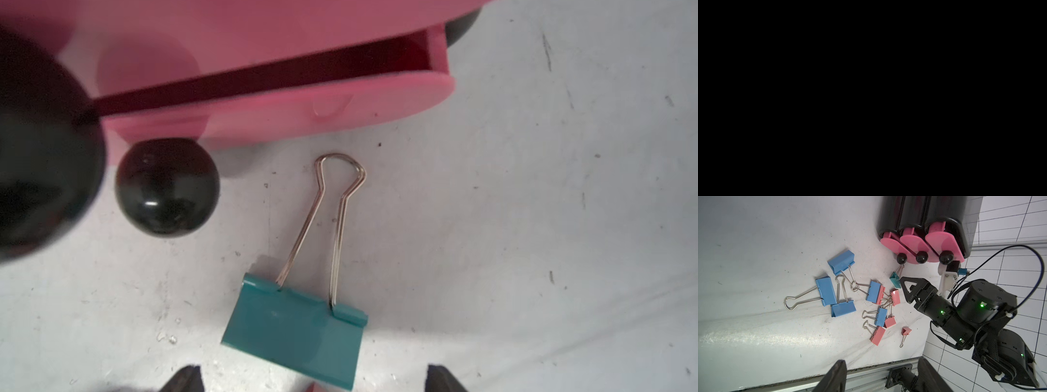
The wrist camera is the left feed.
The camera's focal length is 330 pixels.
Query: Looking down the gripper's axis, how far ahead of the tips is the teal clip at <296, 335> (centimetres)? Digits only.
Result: 2.5
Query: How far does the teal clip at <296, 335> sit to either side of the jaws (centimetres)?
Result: left: 0.7
